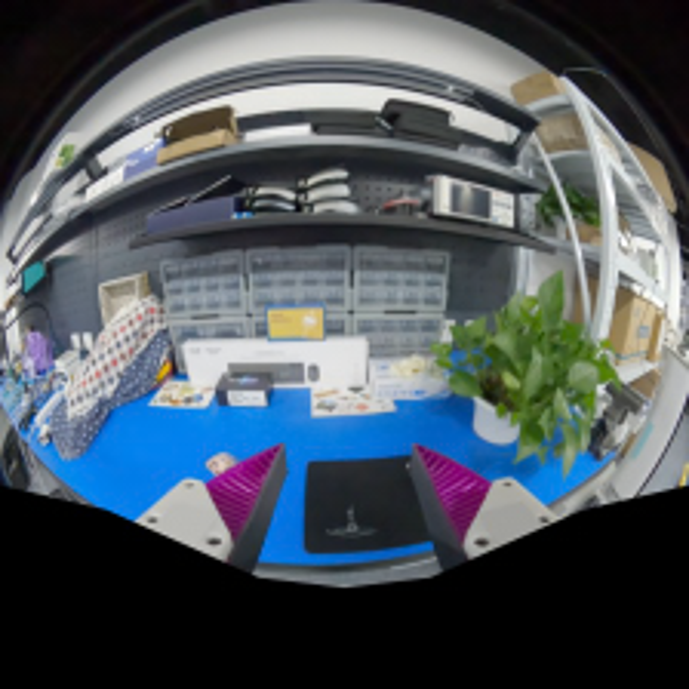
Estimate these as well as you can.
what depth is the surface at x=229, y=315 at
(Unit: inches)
28.9 in
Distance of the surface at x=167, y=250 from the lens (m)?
0.787 m
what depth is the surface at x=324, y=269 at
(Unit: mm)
707 mm
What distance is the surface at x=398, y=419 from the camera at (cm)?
62.3 cm
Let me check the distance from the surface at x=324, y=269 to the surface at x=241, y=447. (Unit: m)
0.493 m
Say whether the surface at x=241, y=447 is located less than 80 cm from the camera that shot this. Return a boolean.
True
